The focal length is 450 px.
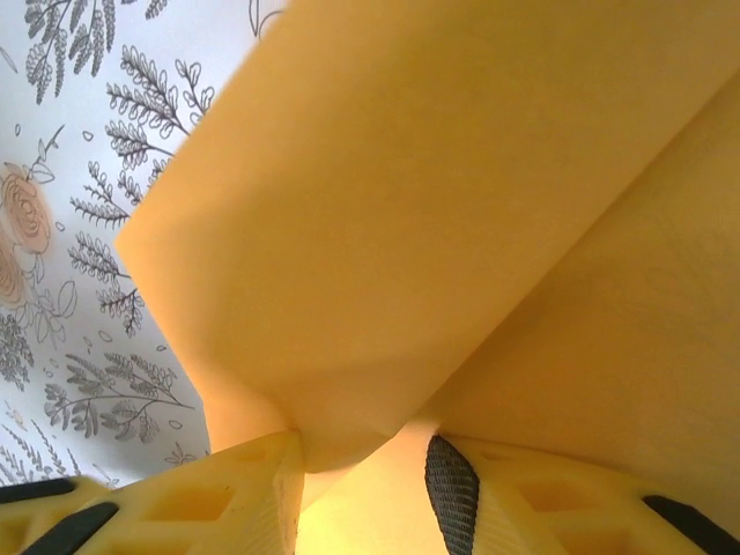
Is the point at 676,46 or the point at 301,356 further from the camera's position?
the point at 301,356

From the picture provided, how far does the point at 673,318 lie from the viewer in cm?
6.2

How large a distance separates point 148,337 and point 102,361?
3.5cm

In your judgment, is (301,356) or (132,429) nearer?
(301,356)

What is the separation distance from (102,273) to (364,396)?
3.78 inches

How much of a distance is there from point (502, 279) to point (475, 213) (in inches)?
0.45

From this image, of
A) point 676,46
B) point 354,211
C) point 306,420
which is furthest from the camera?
point 306,420

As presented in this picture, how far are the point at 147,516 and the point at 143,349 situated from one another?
0.087 m

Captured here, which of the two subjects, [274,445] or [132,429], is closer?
[274,445]

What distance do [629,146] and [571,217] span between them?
0.036 feet

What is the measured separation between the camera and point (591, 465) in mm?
72

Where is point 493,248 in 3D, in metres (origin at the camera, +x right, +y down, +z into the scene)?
(0.017, -0.004, 0.065)

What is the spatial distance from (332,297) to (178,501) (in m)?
0.038

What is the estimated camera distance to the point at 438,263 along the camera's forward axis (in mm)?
69

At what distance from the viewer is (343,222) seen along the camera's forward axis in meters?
0.072

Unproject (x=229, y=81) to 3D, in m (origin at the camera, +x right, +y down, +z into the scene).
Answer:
(-0.028, -0.038, 0.087)

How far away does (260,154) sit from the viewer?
74mm

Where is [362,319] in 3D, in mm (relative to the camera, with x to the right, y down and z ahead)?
(-2, 7, 78)

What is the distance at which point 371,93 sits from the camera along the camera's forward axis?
6.2cm

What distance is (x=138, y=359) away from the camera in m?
0.139

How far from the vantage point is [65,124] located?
12.0cm

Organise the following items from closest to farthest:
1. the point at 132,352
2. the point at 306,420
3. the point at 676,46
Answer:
the point at 676,46 → the point at 306,420 → the point at 132,352

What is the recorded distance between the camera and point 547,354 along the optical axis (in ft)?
0.237
